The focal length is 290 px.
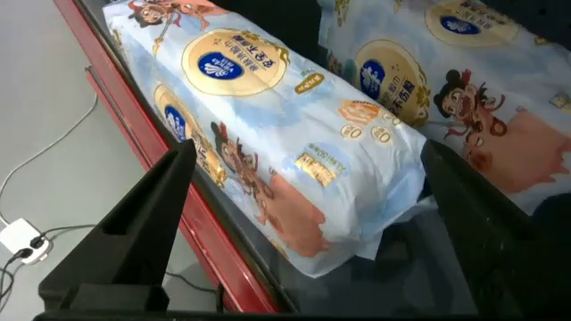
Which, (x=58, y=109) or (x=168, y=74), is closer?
(x=168, y=74)

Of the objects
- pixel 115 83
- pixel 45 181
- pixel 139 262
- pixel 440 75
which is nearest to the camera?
pixel 139 262

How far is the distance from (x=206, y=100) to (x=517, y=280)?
0.140m

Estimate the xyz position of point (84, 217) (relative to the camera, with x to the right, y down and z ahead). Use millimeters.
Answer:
(-913, 261, 1316)

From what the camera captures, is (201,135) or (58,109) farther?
(58,109)

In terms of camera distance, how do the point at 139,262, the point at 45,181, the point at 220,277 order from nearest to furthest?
1. the point at 139,262
2. the point at 220,277
3. the point at 45,181

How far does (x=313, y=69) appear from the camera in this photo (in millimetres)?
165

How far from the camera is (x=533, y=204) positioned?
0.591ft

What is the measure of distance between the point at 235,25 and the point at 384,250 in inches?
7.38

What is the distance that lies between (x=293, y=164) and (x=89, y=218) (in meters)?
1.502

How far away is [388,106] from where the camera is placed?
241 millimetres

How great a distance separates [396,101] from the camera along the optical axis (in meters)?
0.233

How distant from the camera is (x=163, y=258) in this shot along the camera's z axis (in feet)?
0.300

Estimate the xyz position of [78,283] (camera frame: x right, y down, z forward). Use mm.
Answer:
(-46, 28, 65)

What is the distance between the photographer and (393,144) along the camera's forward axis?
131mm

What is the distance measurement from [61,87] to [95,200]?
78.4cm

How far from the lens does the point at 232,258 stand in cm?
22.0

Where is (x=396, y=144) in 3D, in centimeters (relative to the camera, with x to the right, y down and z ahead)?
(5.0, -0.7, 13.1)

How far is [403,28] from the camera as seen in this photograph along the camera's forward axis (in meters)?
0.203

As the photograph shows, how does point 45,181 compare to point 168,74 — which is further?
point 45,181

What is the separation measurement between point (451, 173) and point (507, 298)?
0.129 ft

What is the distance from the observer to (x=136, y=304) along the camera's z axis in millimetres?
60

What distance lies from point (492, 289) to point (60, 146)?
186.5cm
